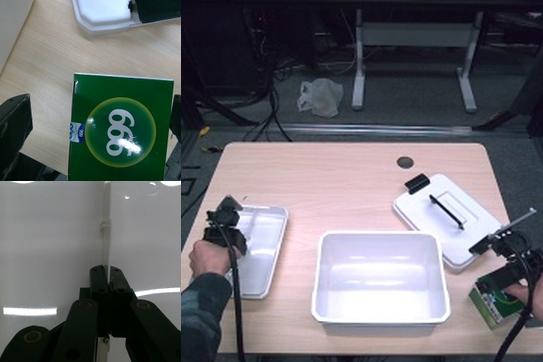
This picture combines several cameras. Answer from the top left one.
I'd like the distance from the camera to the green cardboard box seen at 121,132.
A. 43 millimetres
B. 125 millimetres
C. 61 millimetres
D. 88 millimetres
B
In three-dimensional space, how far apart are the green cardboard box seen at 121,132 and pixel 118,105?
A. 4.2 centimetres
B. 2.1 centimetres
B
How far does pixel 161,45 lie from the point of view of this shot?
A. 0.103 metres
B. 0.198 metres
B
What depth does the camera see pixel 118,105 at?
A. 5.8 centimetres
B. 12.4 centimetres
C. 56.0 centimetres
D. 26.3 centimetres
B
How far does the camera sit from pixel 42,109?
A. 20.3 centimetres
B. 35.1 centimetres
A
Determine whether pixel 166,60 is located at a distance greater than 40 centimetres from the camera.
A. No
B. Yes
A
